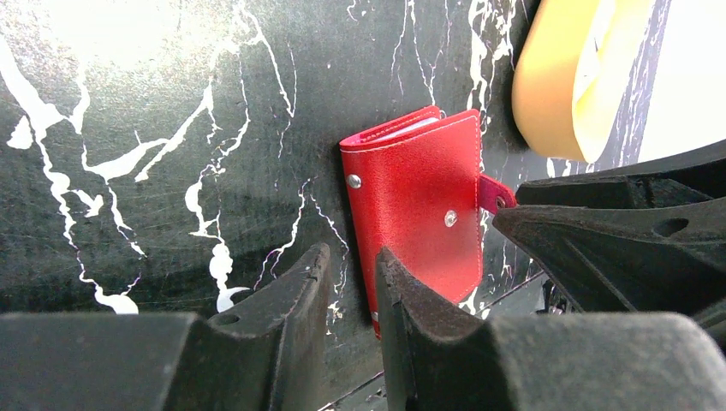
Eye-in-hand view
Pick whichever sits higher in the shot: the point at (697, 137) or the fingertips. The point at (697, 137) is higher in the shot.
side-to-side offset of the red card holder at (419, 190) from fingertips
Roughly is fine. 32 mm to the right, approximately.
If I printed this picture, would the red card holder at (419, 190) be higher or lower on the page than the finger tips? The red card holder at (419, 190) is higher in the picture.
